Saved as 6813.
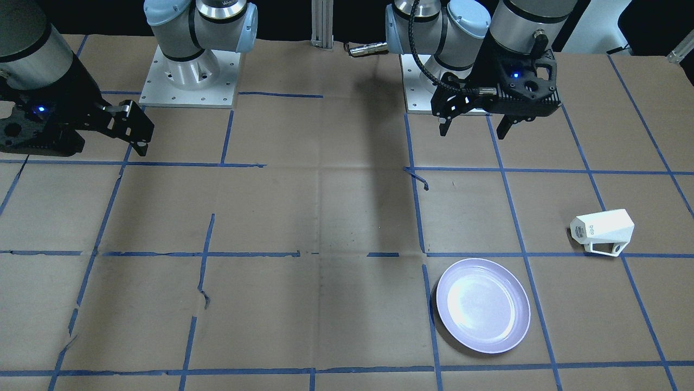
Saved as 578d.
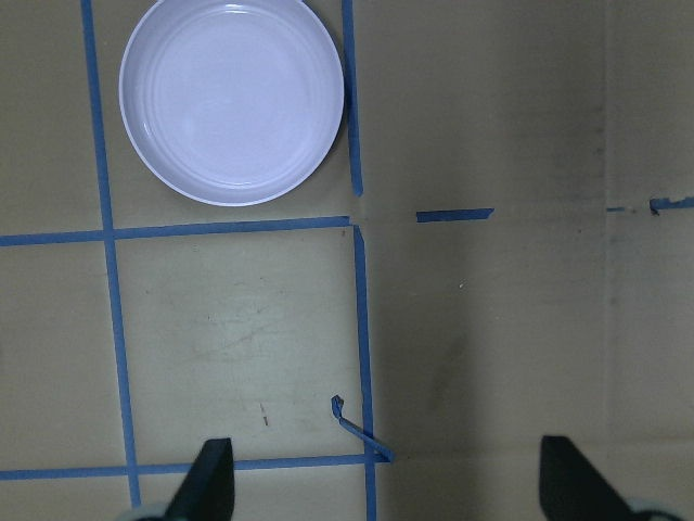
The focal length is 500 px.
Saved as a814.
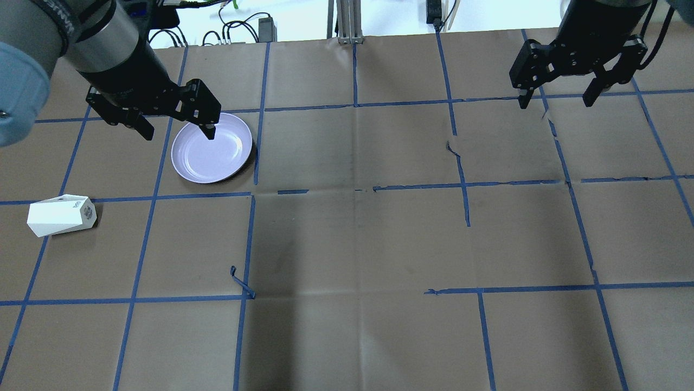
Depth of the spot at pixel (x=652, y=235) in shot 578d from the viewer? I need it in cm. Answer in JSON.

{"value_cm": 48}

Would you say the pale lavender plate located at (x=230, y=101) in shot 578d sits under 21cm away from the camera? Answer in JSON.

{"value": false}

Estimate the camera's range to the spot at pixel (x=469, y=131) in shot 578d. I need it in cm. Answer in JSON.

{"value_cm": 47}

